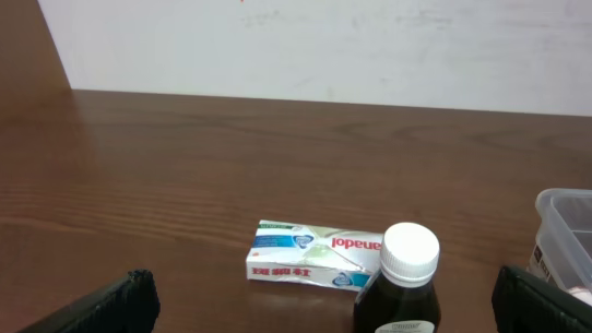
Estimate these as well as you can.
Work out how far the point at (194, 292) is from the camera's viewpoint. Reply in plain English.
The point at (194, 292) sits about 0.296 metres away.

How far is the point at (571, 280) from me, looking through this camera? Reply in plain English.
0.185 metres.

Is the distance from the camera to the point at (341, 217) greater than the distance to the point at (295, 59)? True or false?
False.

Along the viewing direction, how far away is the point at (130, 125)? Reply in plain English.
Somewhere near 0.562 metres.

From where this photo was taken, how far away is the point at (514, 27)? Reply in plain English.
About 0.504 metres from the camera.

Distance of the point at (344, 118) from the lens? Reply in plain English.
Its depth is about 0.563 metres.

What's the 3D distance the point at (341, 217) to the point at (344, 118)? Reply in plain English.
Best guess: 0.238 metres.

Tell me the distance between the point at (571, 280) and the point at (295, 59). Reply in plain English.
My estimate is 0.499 metres.

